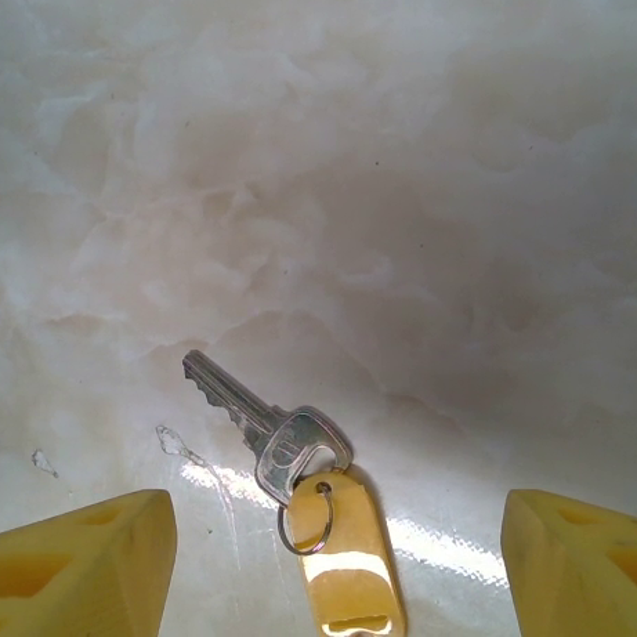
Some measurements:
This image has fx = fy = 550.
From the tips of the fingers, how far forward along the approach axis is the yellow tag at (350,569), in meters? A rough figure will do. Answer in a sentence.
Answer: Only counting the approach direction, the yellow tag at (350,569) is forward of the fingertip plane by 0.02 meters.
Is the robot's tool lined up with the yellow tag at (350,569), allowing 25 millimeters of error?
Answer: No.
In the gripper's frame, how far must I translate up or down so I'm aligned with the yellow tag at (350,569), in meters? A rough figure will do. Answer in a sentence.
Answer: For the arm to point straight at the yellow tag at (350,569), its up/down shift in the gripper's own frame is 0.04 meters down.
